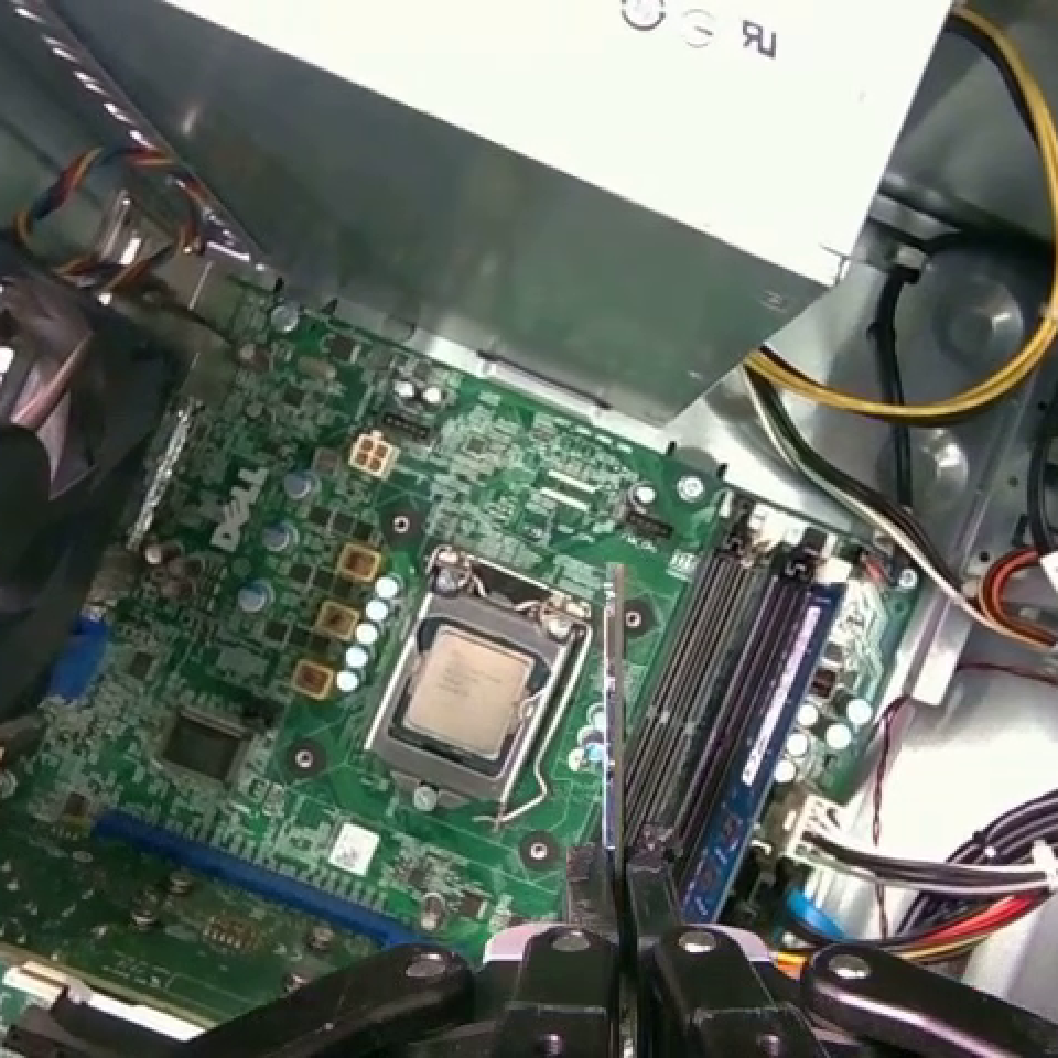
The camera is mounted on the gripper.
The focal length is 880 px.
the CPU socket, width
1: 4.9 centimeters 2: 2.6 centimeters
1
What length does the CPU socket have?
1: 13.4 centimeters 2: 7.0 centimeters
2
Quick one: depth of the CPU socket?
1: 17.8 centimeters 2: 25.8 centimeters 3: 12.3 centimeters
2
